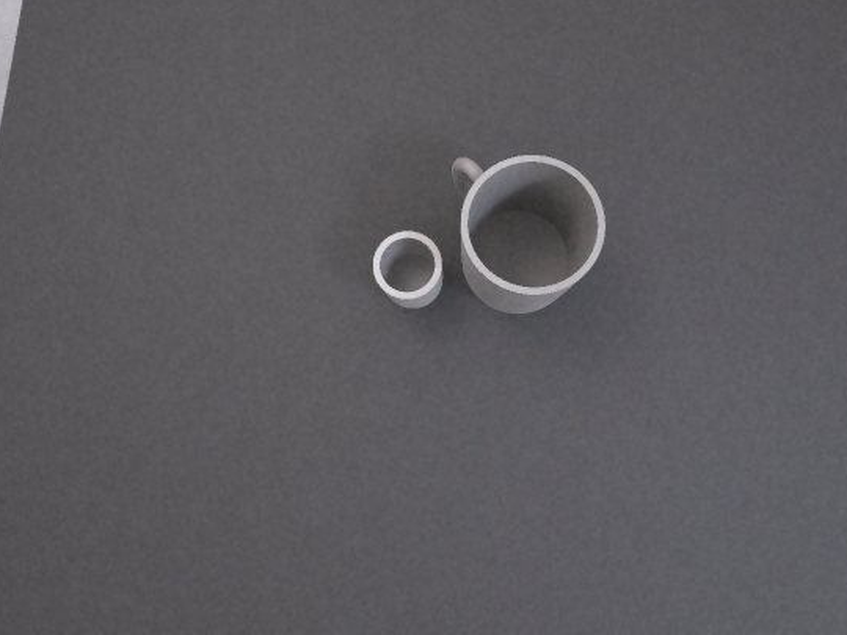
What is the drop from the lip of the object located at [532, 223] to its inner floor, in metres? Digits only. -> 0.117
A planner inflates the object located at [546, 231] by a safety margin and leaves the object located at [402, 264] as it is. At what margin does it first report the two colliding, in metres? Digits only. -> 0.015
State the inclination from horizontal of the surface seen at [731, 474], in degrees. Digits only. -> 0
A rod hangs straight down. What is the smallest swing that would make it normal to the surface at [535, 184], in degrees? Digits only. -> 90
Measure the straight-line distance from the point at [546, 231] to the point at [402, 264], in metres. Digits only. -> 0.122
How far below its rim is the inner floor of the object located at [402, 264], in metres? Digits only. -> 0.058
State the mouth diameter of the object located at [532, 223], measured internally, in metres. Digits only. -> 0.084
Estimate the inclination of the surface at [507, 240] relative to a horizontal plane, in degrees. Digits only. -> 0
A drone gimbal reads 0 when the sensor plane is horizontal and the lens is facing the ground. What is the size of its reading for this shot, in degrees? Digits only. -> 7
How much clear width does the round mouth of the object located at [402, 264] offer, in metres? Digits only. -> 0.041
